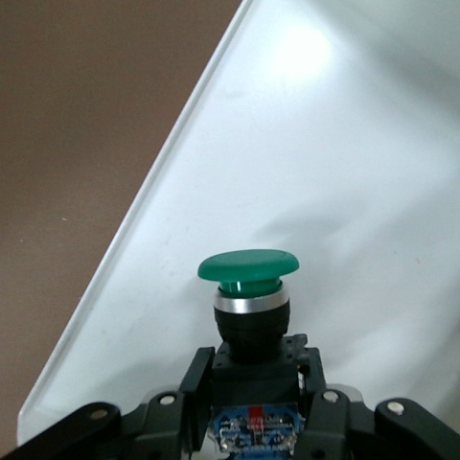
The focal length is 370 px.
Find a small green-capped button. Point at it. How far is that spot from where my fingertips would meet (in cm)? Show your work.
Where the fingertips would meet: pixel (257, 366), depth ≈ 16.4 cm
Small green-capped button: pixel (248, 273), depth ≈ 13.6 cm
Ahead = object depth - fingertip depth = 13.6 - 16.4 = -2.8 cm
Right of the fingertips ≈ -0.1 cm
Down from the fingertips ≈ -4.4 cm
Total distance = √(ahead² + right² + down²) = √((-2.8)² + (-0.1)² + (-4.4)²) = 5.2 cm
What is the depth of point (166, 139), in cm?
25.3
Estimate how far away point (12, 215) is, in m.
0.263
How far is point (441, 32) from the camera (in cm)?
22.9
